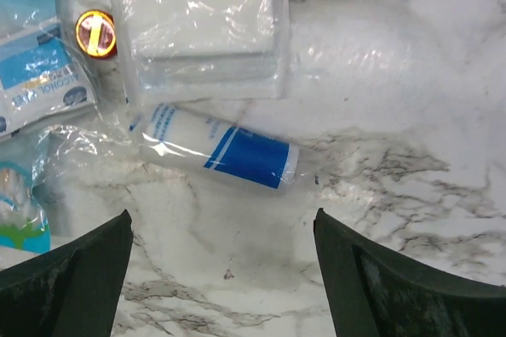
Measured along the approach axis, the fingertips are short of the wipe packet at (20, 77) by 8 centimeters.
Horizontally, the wipe packet at (20, 77) is offset from the gripper to the left.
The lateral move that lines the hand up with the gauze pack at (204, 31) is 1 centimeter left.
The depth of the gauze pack at (204, 31) is 17 centimeters.
The approach-axis offset between the TCP and the tube at (217, 146) is 5 centimeters.
